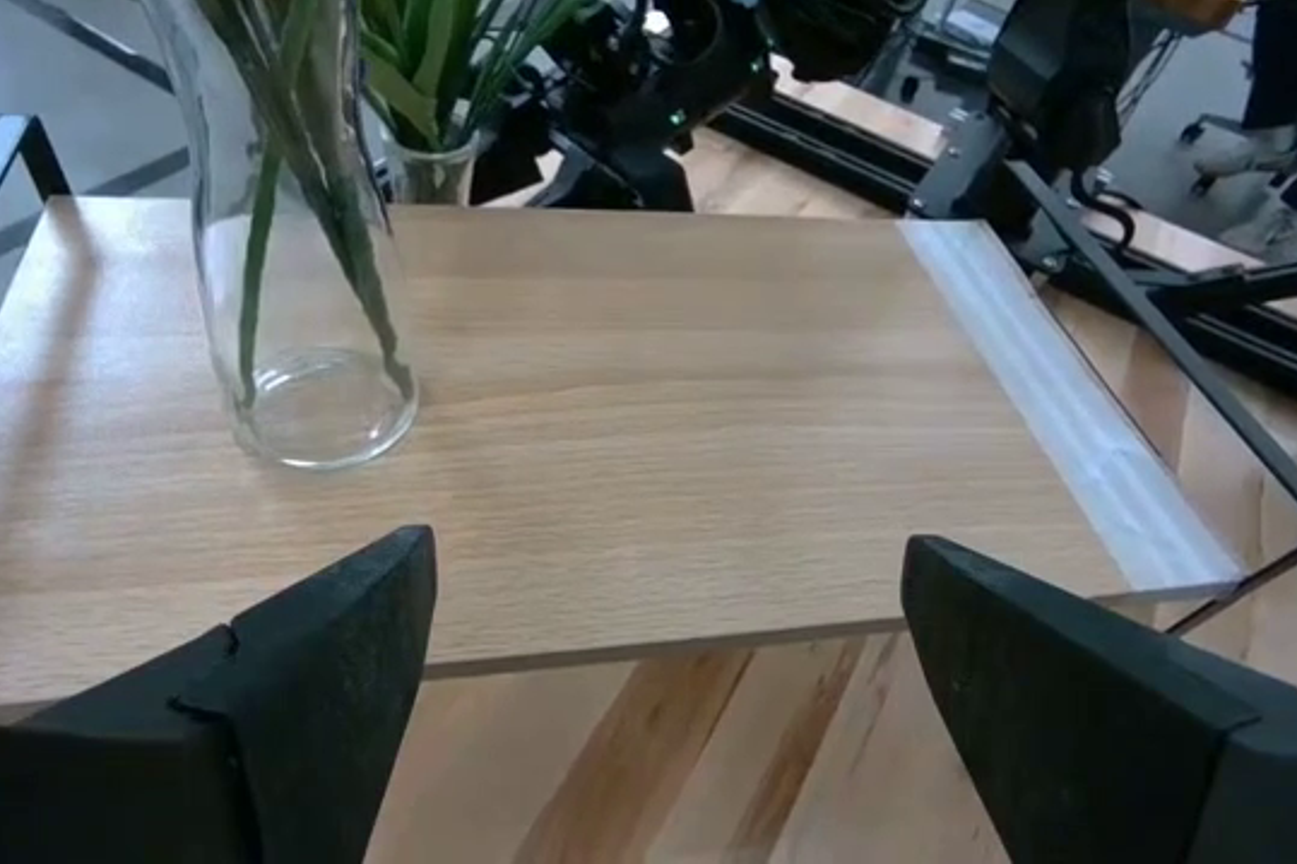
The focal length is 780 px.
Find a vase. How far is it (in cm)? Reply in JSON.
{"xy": [294, 237], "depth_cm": 19.2}
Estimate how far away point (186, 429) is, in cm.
23.3
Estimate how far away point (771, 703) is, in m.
0.37
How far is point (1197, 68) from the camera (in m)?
3.06
